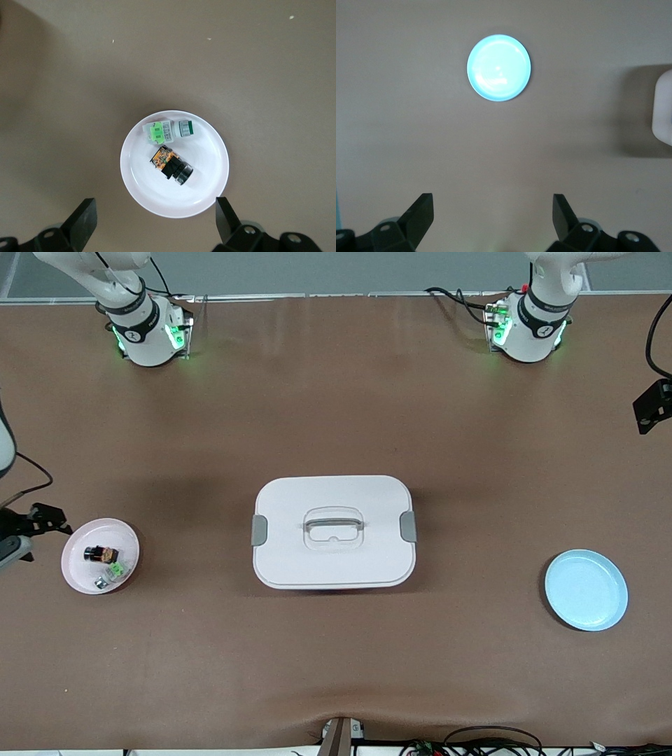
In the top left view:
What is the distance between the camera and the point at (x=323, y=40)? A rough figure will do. ~311 millimeters
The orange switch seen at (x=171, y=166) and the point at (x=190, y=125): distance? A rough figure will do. ~74 millimeters
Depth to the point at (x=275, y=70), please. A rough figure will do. ~324 millimeters
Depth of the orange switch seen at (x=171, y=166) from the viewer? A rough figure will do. ~330 millimeters
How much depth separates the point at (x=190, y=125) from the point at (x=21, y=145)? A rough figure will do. ~79 millimeters
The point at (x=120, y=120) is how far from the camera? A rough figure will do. ~368 millimeters
